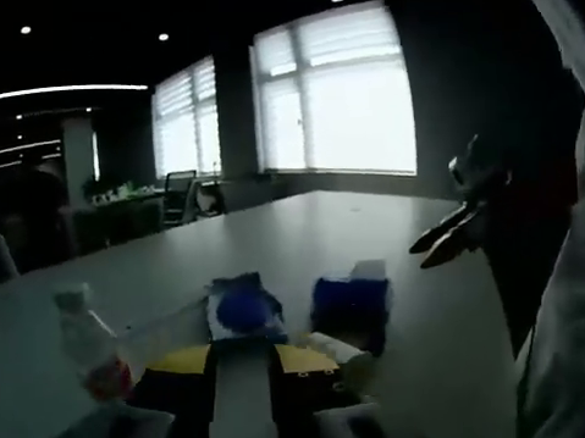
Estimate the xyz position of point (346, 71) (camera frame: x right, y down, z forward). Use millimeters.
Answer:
(565, -1424, 2196)

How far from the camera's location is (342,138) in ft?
8.03

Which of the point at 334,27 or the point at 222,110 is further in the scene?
the point at 222,110

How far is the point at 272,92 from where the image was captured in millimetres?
2718

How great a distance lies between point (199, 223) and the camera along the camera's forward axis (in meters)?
0.98

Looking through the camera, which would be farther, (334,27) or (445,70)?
(334,27)

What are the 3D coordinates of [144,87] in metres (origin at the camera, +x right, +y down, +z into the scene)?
(-2.721, -2.554, 3.878)

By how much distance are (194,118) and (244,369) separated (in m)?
3.88

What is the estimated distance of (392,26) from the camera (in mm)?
1773

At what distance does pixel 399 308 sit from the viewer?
0.40 meters

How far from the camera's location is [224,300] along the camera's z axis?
0.44 meters

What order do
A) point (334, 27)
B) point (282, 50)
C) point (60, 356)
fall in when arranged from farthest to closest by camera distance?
point (282, 50), point (334, 27), point (60, 356)

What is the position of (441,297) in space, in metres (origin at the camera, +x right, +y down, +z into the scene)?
(0.281, 0.141, 0.408)

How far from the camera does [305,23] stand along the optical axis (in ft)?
7.24

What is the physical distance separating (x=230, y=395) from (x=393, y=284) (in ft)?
1.18

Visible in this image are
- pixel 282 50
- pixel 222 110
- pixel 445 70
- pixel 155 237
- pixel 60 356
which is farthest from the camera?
pixel 222 110

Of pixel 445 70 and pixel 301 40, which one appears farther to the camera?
pixel 301 40

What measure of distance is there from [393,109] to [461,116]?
2.066 feet

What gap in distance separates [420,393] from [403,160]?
7.287 ft

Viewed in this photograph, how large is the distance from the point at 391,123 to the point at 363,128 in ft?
0.94

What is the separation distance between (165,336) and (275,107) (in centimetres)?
282.2

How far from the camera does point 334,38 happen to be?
6.966 feet

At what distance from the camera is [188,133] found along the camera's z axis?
3638 mm
